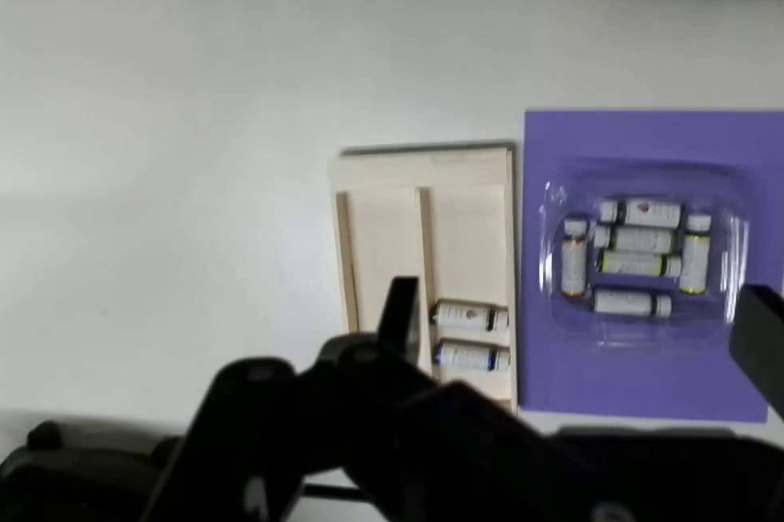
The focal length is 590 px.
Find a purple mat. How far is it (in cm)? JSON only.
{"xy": [634, 386], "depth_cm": 62.9}
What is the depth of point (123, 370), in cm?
69.9
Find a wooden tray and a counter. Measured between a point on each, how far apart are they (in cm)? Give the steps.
Wooden tray: pixel (424, 169), depth ≈ 58.0 cm
Counter: pixel (154, 106), depth ≈ 62.8 cm
Difference in the image plane ≈ 30.1 cm
Depth difference = 62.8 - 58.0 = 4.8 cm
Straight-line distance = sqrt(difference in the image plane^2 + depth difference^2) = sqrt(30.1^2 + 4.8^2) = 30.5 cm
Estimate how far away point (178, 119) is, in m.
0.628
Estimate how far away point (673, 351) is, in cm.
61.4
